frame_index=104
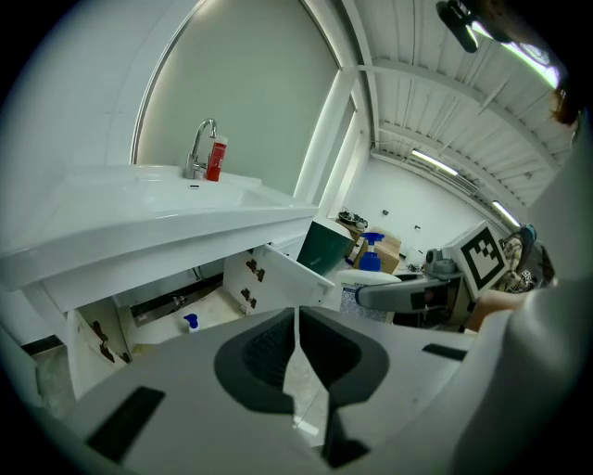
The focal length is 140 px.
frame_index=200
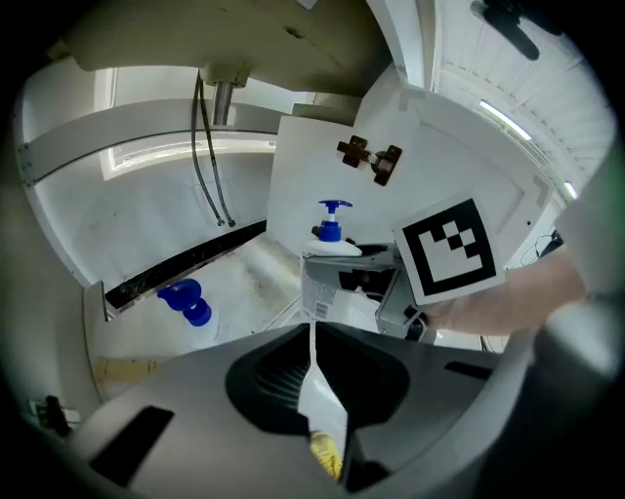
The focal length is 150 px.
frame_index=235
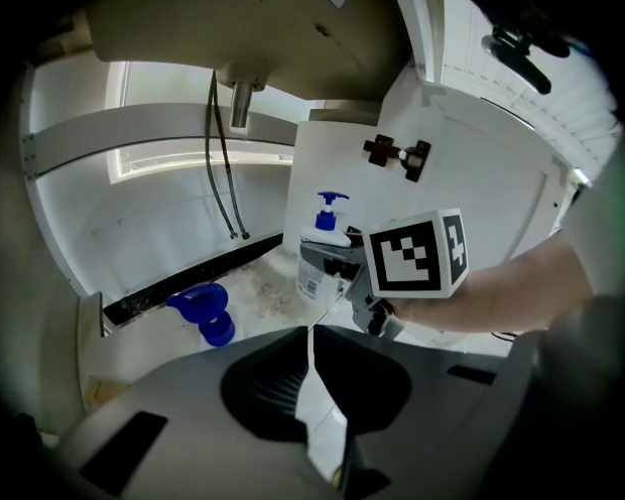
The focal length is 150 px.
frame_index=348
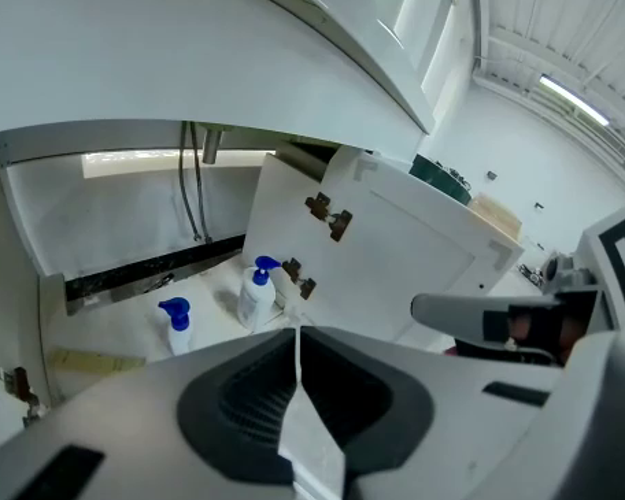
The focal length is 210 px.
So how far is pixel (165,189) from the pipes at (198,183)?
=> 13.9 cm
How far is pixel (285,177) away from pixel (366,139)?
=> 21.6 cm
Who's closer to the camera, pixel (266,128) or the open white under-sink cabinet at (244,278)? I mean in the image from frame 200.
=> the open white under-sink cabinet at (244,278)
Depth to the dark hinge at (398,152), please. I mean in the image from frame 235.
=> 19.2 cm
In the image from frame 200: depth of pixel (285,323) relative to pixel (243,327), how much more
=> 4.5 cm
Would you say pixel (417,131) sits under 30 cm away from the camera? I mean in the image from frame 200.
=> yes
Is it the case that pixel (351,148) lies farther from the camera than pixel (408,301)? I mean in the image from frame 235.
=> yes
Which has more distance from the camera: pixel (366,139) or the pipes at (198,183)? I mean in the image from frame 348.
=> the pipes at (198,183)
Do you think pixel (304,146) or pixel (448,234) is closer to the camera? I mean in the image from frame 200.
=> pixel (448,234)
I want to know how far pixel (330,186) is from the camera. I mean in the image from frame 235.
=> 30.4 cm
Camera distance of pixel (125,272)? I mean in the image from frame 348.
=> 58.1 cm
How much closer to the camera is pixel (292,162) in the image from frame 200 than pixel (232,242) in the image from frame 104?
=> 5.2 cm
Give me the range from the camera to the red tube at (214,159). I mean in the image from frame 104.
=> 54.4 cm
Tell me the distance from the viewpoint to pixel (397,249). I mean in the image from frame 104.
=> 198.4 cm
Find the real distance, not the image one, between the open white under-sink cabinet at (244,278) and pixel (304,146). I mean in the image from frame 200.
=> 33.3 cm
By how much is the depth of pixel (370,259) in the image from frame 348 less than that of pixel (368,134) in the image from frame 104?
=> 236.9 cm
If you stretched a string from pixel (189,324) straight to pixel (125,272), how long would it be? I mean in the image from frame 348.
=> 51.6 cm
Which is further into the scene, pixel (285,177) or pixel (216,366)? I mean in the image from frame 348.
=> pixel (285,177)
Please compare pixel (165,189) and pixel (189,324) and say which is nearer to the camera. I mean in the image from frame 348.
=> pixel (189,324)
